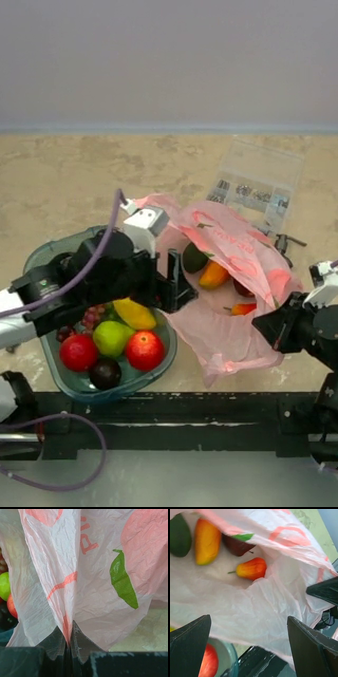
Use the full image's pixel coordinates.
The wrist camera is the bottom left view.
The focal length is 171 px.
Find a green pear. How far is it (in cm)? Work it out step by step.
Location: (3, 585)
Edges: (1, 573), (5, 600)
Size in the image = √((5 - 1)² + (600 - 573)²) = 27 px
Physical size ≈ 6.3 cm
Distance = focal length × physical size / size in the image = 171 × 6.3 / 27 = 39.9 cm
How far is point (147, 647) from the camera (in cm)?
26.6
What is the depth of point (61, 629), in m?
0.110
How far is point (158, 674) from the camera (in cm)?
3.1
